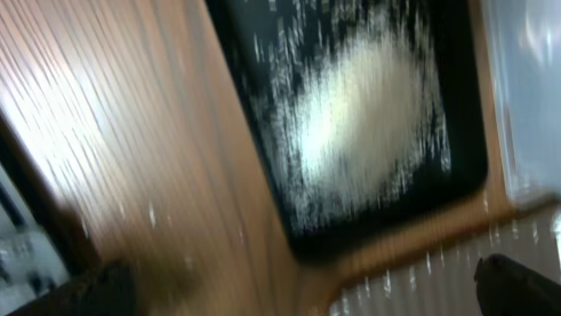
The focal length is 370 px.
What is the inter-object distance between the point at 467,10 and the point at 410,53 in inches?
2.12

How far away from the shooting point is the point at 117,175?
0.293 metres

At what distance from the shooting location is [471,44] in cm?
27.9

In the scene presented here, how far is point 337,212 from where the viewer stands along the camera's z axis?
339mm

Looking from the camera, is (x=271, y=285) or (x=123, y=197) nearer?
(x=123, y=197)

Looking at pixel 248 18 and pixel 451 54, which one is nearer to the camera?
pixel 248 18

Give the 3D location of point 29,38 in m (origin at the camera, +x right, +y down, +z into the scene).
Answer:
(-0.168, -0.080, 0.255)

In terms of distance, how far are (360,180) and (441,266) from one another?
5.67 inches

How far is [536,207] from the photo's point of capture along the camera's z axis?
0.388 m

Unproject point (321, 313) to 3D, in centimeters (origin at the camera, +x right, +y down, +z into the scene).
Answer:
(4.1, 15.4, 37.2)

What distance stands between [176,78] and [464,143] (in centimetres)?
25.4

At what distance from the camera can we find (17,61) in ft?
0.844

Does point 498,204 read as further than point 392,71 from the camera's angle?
Yes

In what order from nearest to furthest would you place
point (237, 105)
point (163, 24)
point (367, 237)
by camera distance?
point (163, 24) < point (237, 105) < point (367, 237)

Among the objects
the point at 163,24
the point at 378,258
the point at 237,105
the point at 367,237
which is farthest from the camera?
the point at 378,258

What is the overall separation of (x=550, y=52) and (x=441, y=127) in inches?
4.05

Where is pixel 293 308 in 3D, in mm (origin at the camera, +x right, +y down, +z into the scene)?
(13, 145, 363)

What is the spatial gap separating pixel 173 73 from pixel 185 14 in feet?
0.144

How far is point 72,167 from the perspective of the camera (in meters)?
0.285

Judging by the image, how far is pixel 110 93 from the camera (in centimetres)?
27.5

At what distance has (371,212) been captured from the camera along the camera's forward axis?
0.346 metres

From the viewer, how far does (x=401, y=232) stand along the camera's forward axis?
36.3 cm

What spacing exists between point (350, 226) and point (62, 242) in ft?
0.770
